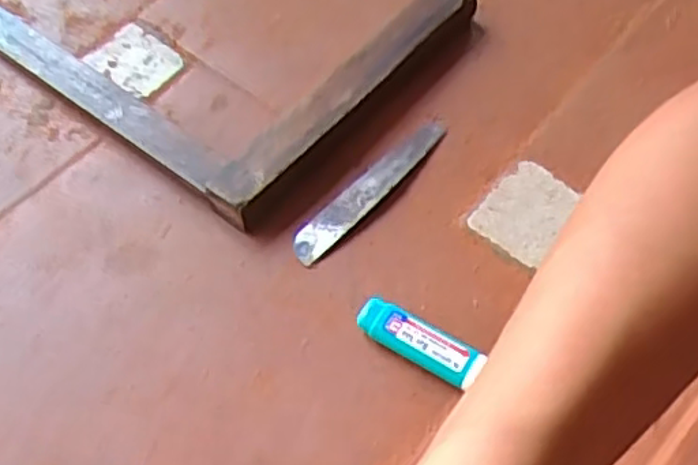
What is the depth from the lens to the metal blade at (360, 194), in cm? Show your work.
Opposite edges: (296, 257), (443, 123)
Real span across the view ≈ 13.1 cm
Apparent span = √((443 − 296)² + (257 − 123)²) = 199 px
Focal length ≈ 770 px
Depth = focal length × real span / apparent span = 770 × 13.1 / 199 = 50.7 cm
